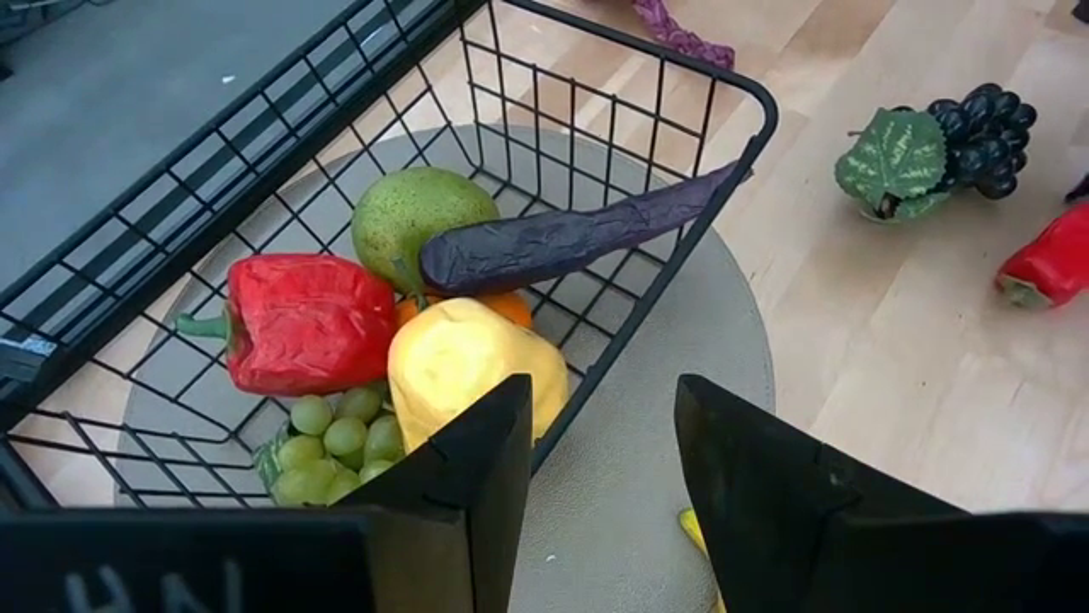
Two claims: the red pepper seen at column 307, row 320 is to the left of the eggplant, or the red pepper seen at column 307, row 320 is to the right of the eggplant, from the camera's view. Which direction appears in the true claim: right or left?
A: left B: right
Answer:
A
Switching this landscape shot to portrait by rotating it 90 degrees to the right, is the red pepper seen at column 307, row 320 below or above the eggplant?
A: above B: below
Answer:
A
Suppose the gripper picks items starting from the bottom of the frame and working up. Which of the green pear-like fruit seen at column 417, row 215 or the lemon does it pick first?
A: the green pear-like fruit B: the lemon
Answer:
B
